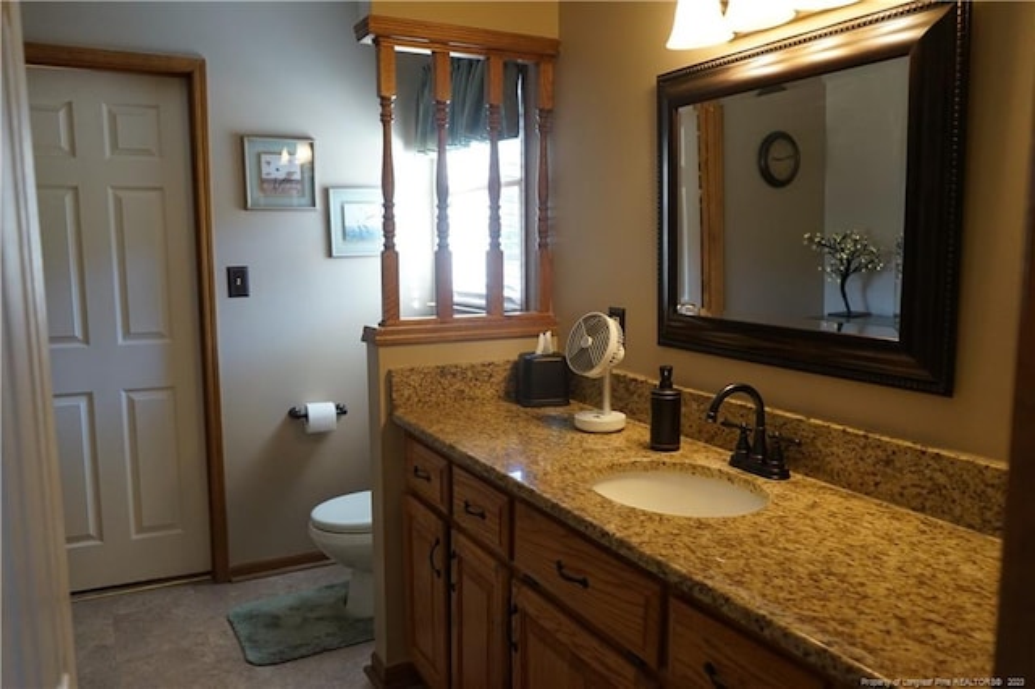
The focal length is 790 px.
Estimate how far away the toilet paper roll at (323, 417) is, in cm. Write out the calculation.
Edge pixels: (306, 417), (337, 417)
True span ≈ 13.1 cm
Apparent span = 337 − 306 = 31 px
Depth = focal length × true span ÷ apparent span = 790 × 13.1 ÷ 31 = 333.8 cm
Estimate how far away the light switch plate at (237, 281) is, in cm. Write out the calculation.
Edge pixels: (237, 265), (237, 297)
True span ≈ 12.8 cm
Apparent span = 297 − 265 = 32 px
Depth = focal length × true span ÷ apparent span = 790 × 12.8 ÷ 32 = 316.0 cm
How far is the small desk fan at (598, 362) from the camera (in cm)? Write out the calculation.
Edge pixels: (593, 311), (596, 433)
True span ≈ 31.9 cm
Apparent span = √((596 − 593)² + (433 − 311)²) = 122 px
Depth = focal length × true span ÷ apparent span = 790 × 31.9 ÷ 122 = 206.6 cm
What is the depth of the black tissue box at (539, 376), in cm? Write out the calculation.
Edge pixels: (543, 352), (543, 407)
True span ≈ 16.3 cm
Apparent span = 407 − 352 = 55 px
Depth = focal length × true span ÷ apparent span = 790 × 16.3 ÷ 55 = 234.1 cm
